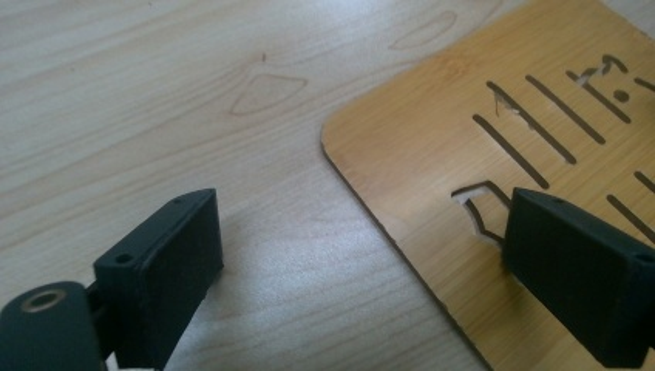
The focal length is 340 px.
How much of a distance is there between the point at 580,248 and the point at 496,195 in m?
0.051

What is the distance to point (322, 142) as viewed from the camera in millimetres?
118

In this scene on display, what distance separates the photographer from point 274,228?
106 mm

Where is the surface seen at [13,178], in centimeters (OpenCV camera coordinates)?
(-10.5, -0.2, 11.1)

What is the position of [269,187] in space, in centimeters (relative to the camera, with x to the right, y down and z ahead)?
(-2.0, 0.1, 11.1)

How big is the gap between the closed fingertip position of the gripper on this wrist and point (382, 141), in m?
0.025

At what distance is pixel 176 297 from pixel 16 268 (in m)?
0.068

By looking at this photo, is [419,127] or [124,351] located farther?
[419,127]

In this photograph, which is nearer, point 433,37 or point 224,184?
point 224,184

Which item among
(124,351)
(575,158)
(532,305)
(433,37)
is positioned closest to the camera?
(124,351)

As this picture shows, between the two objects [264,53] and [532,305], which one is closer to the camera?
[532,305]

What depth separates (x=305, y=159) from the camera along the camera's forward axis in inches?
4.55

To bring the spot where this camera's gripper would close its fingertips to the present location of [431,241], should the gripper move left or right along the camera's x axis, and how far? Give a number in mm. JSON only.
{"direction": "right", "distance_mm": 23}

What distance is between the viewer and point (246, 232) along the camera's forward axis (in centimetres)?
10.5

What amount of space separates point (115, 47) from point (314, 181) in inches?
3.91

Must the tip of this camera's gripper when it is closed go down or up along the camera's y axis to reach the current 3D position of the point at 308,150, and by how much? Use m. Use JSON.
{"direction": "up", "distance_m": 0.019}

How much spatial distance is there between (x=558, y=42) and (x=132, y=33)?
0.575ft

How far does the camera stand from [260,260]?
0.335 feet

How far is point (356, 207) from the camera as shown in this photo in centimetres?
11.0

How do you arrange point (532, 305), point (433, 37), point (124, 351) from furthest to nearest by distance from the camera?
point (433, 37), point (532, 305), point (124, 351)

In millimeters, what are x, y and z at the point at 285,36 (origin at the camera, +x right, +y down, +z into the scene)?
(-18, -61, 137)

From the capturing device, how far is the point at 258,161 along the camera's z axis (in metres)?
0.115

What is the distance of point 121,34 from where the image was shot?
0.136 m

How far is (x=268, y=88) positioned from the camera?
12.7 centimetres

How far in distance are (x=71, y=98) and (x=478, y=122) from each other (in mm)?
150

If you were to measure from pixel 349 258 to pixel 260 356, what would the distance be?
0.122ft

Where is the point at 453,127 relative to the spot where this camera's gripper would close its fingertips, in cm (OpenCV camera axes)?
(3.5, -2.8, 0.7)
